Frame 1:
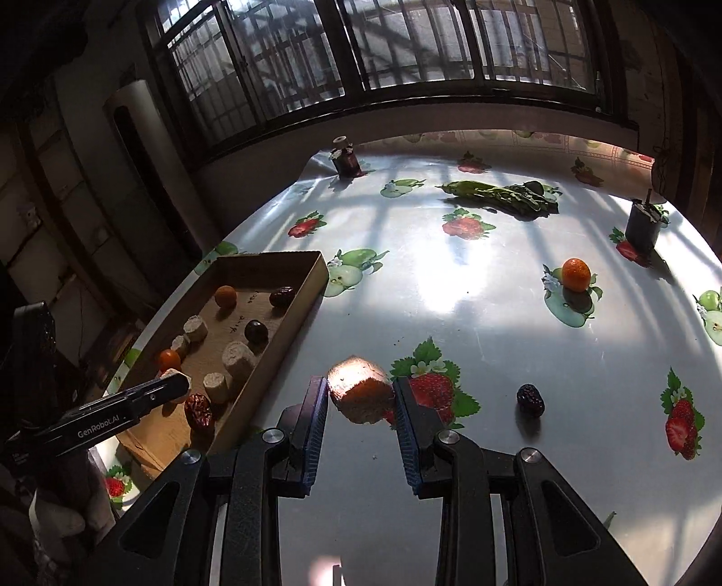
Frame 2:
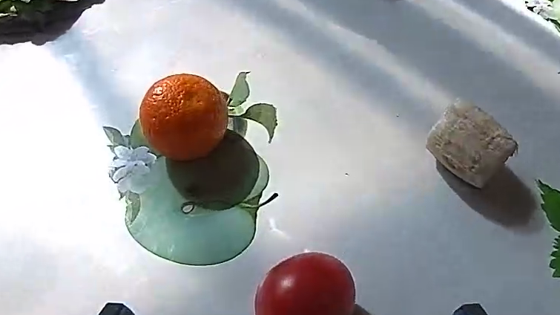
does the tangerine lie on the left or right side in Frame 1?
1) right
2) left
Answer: 1)
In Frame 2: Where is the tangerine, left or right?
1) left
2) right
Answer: 1)
